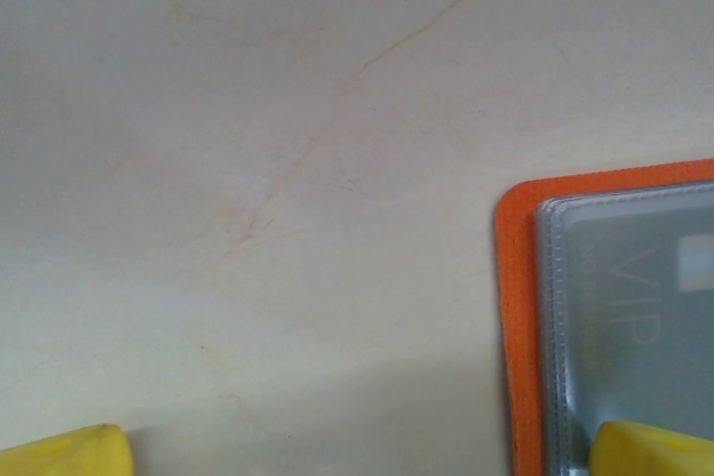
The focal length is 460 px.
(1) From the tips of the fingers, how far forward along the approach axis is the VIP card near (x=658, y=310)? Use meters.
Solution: 0.010m
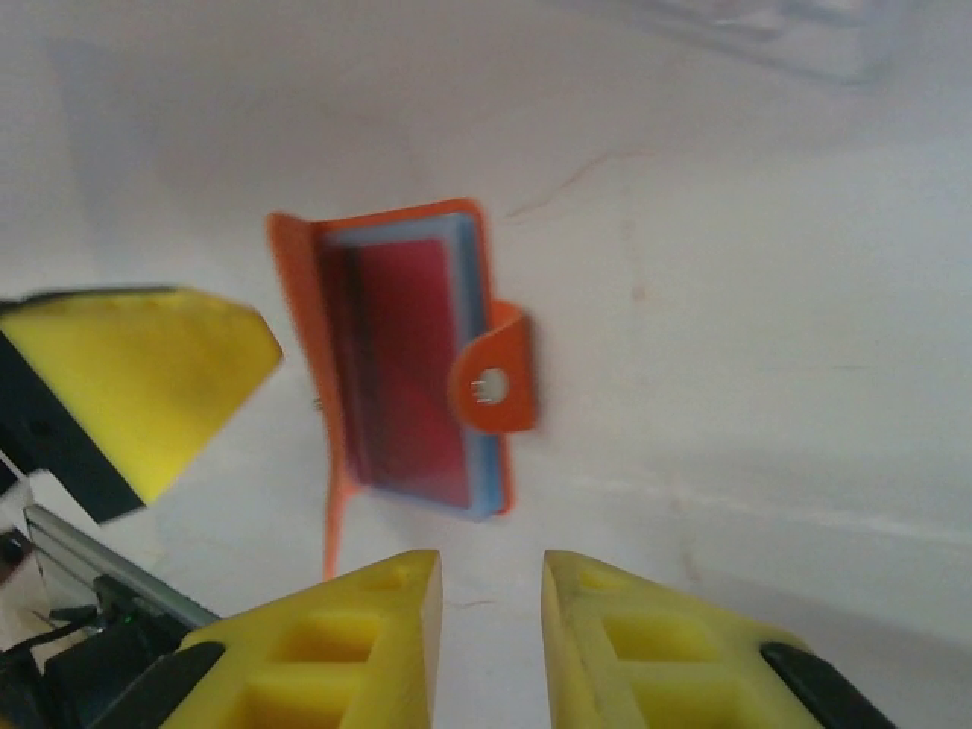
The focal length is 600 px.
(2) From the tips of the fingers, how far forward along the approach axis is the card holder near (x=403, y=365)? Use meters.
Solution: 0.116m
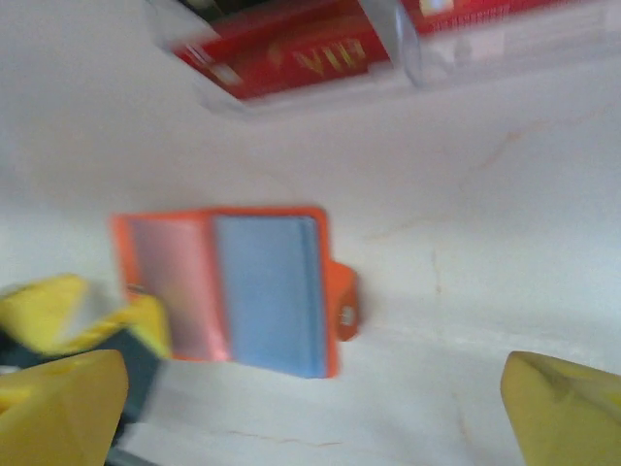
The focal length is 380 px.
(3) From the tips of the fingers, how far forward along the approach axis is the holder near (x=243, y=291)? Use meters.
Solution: 0.129m
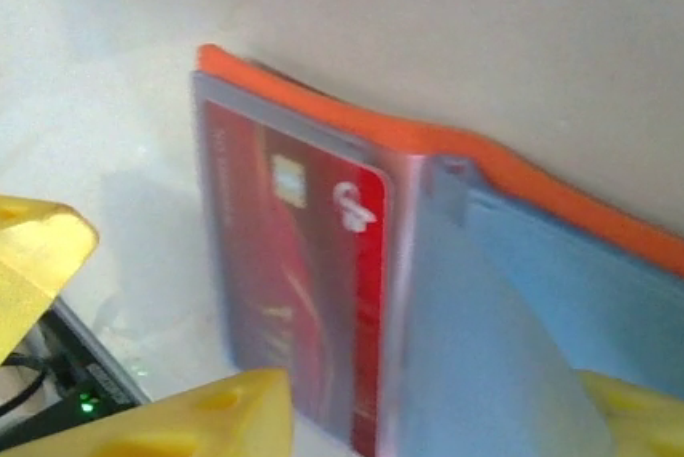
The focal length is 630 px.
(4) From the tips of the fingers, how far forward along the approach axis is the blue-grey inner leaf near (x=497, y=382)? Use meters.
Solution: 0.018m
